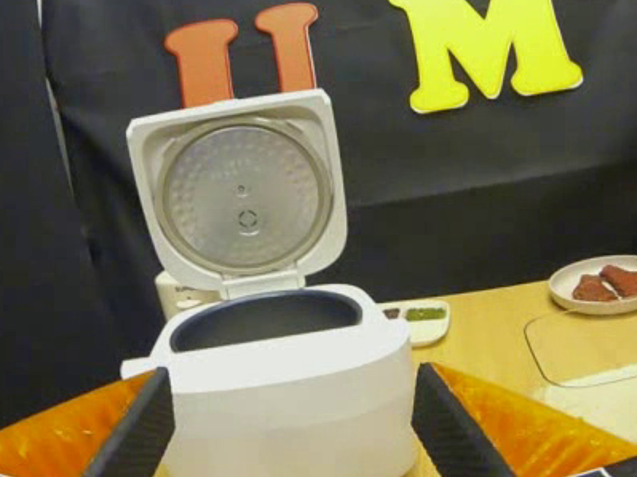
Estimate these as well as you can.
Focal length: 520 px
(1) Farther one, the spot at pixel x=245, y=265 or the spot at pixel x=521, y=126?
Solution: the spot at pixel x=521, y=126
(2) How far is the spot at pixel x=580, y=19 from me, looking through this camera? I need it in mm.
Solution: around 828 mm
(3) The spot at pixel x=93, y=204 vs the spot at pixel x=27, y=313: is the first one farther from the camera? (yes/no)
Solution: yes
